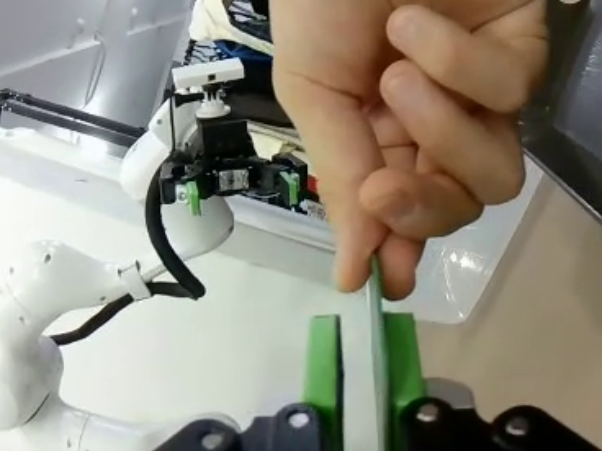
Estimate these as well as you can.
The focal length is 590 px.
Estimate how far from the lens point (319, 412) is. 11.8cm
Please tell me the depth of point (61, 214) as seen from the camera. 181.6cm
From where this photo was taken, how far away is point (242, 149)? 63.9cm
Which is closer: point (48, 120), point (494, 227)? Point (494, 227)
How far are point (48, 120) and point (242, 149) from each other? 175.9cm
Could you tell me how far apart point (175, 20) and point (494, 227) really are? 577.1cm
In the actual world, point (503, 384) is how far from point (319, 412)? 43.1cm
